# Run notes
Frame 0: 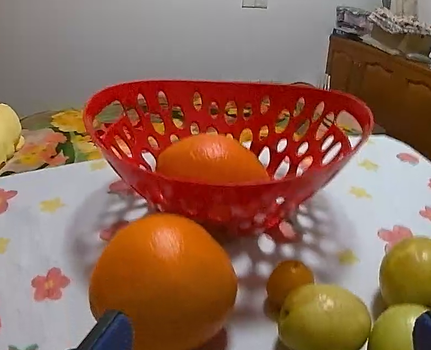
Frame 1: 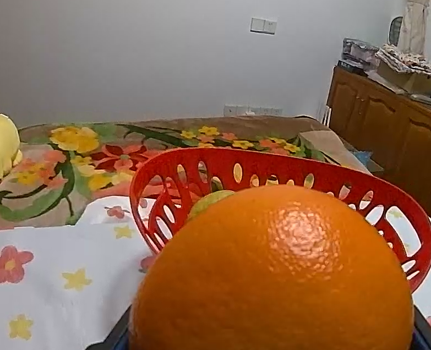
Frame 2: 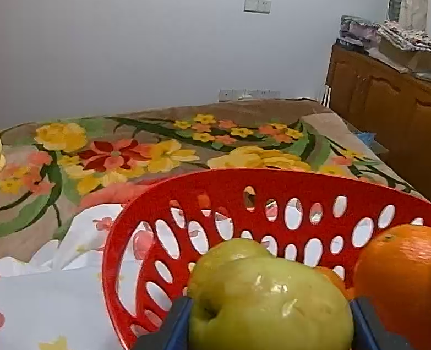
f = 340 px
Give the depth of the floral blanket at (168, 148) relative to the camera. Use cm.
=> 112.1 cm.
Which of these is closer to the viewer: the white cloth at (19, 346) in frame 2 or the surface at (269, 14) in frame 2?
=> The white cloth at (19, 346) in frame 2.
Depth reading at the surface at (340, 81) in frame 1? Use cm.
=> 223.1 cm.
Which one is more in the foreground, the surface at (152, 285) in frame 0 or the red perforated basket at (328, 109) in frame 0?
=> The surface at (152, 285) in frame 0.
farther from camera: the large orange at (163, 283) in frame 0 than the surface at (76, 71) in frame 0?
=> Nope.
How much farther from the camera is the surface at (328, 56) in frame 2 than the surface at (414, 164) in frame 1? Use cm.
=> 62.6 cm.
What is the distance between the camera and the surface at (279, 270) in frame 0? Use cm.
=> 21.4 cm.
